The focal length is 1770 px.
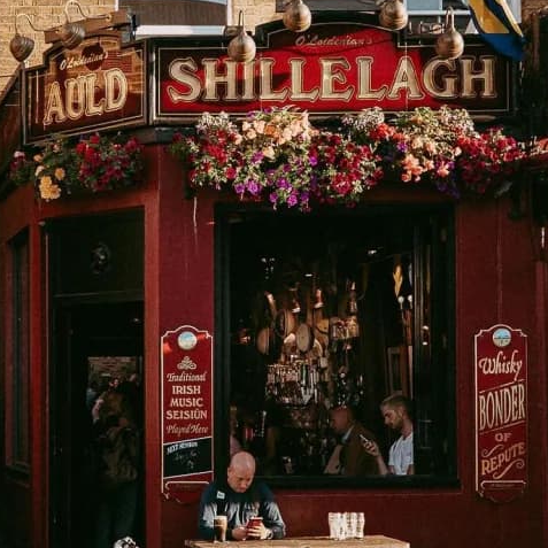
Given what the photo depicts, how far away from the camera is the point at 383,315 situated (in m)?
15.1

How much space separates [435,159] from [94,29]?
304 cm

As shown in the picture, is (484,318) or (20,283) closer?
(484,318)

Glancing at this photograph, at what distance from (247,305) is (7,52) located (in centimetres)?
412

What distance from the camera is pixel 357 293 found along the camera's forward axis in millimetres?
15126

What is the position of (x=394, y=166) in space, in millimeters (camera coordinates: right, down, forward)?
(974, -872, 14304)

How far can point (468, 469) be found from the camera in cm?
1454

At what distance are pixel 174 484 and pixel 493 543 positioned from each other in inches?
104

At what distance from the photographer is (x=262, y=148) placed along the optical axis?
46.0ft

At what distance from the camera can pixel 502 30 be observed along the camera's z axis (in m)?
14.4

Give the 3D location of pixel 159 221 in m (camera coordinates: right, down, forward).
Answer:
(-0.93, -0.43, 14.34)

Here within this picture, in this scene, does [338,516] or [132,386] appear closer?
[338,516]

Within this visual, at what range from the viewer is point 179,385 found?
14237 mm

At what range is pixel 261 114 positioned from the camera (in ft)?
46.4

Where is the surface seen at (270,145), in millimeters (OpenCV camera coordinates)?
(-27, -1023, 14057)

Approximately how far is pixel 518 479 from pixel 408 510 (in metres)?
0.95

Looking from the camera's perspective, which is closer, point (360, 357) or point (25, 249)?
point (360, 357)

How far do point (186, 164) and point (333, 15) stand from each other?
67.8 inches

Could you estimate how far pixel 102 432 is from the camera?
16.1 metres

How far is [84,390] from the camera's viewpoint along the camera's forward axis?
16.0 meters

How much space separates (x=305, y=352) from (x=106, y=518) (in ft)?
7.99
